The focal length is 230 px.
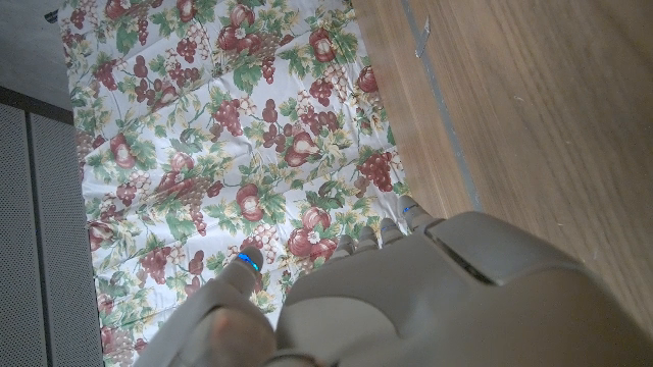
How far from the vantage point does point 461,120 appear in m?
0.228

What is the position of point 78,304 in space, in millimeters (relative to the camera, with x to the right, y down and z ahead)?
(-926, 373, 842)

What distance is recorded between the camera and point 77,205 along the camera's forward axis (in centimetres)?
101.5

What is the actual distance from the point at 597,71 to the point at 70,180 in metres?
1.586

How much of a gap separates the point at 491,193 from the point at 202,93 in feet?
2.182

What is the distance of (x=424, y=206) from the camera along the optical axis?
0.425 meters

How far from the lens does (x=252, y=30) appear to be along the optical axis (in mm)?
630

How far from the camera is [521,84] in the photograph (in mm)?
147

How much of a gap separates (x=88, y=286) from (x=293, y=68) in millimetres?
1117

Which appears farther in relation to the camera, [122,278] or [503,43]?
[122,278]

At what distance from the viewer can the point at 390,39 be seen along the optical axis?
366 mm

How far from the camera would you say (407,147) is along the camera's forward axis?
43.2 centimetres

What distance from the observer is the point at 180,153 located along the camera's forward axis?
61.8 centimetres

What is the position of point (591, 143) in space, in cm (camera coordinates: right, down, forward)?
(13.5, -2.4, 11.6)

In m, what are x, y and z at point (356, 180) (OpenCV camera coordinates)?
(0.067, -0.029, 0.518)

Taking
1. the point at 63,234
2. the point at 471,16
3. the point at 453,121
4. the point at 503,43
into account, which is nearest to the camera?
the point at 503,43

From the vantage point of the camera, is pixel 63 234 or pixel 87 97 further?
pixel 63 234

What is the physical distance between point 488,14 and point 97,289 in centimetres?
90.3

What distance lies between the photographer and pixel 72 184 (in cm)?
103.4

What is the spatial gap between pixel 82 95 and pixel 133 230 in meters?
0.421

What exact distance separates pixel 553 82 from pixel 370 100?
447mm

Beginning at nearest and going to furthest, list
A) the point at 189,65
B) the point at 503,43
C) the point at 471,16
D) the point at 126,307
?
1. the point at 503,43
2. the point at 471,16
3. the point at 126,307
4. the point at 189,65
